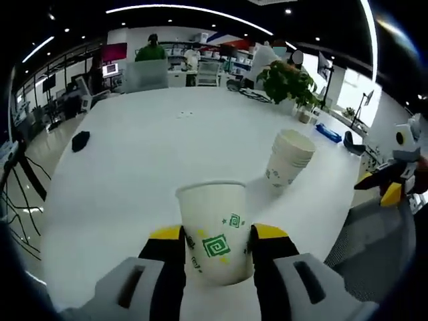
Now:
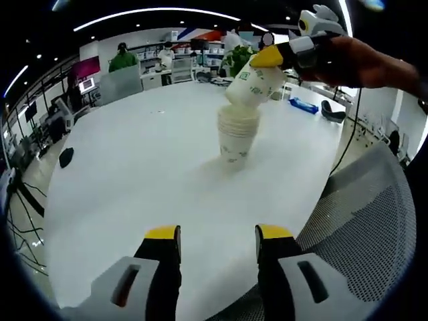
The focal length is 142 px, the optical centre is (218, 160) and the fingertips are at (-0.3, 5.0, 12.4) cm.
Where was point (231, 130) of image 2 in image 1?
[288, 157]
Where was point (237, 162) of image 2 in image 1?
[281, 187]
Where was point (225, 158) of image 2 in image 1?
[271, 182]
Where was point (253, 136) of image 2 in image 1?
[304, 167]
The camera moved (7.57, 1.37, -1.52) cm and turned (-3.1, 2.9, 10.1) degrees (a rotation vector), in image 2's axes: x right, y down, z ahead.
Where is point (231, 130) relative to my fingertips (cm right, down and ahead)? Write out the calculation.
Match in image 1: (288, 157)
Lens distortion: too large to triangulate
Depth ~ 21.9 cm
Right of the camera ~ 2.0 cm
Down from the camera ~ -4.8 cm
Offset = (right, down, depth) - fingertips = (2.0, -4.8, 21.9) - (-0.3, 5.0, 12.4) = (2.3, -9.8, 9.5) cm
Would the fingertips close on that exact spot? no
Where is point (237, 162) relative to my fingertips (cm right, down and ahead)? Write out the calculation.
Match in image 1: (281, 187)
Lens distortion: too large to triangulate
Depth ~ 26.9 cm
Right of the camera = (x - centre x) * depth / focal length = (237 - 218) * 26.9 / 142 = 3.6 cm
Down from the camera = (y - centre y) * depth / focal length = (162 - 160) * 26.9 / 142 = 0.4 cm
Offset = (right, down, depth) - fingertips = (3.6, 0.4, 26.9) - (-0.3, 5.0, 12.4) = (3.9, -4.6, 14.5) cm
Would the fingertips close on that exact spot? no
